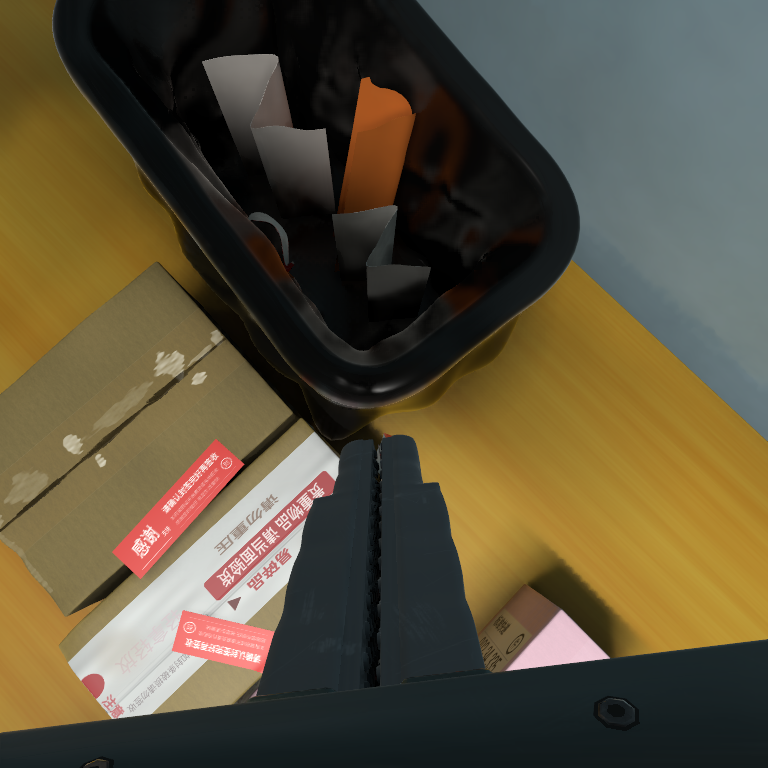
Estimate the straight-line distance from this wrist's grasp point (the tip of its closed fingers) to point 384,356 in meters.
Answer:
0.114

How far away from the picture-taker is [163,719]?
2.87 inches

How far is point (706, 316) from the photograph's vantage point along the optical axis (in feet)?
1.509

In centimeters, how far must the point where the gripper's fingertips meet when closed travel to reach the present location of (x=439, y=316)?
13.1

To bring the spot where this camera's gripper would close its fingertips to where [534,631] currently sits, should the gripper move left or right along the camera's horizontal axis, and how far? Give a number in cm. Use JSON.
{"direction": "right", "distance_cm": 9.4}

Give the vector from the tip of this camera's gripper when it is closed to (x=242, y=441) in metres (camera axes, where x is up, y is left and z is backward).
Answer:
(-0.005, 0.084, -0.148)

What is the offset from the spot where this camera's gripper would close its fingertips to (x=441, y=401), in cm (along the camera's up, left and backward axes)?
(1.6, -4.6, -26.0)

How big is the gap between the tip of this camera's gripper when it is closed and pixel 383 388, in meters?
0.094

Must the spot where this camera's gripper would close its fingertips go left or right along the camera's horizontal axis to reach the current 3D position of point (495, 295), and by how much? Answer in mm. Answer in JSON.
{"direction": "right", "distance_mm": 58}

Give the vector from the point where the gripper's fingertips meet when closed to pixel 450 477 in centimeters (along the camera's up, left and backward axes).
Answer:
(-4.2, -5.2, -25.1)

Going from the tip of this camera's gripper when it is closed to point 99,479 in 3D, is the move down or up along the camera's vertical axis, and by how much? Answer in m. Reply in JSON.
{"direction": "down", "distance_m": 0.026}

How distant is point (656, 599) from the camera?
1.469 ft

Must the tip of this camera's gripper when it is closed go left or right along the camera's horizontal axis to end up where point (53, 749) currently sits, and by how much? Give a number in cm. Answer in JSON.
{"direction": "left", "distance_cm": 3.9}

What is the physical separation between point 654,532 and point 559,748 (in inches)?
17.50

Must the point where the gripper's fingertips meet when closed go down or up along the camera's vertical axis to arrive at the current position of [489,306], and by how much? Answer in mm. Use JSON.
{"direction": "up", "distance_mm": 70}

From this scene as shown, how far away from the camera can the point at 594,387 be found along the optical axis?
471 millimetres

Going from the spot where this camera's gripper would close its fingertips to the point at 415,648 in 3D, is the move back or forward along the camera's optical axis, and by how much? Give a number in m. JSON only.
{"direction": "back", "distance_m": 0.112}

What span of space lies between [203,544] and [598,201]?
1.231ft

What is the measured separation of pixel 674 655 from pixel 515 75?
0.435 meters

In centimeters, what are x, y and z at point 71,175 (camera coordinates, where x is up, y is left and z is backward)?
(17.2, 25.7, -48.6)
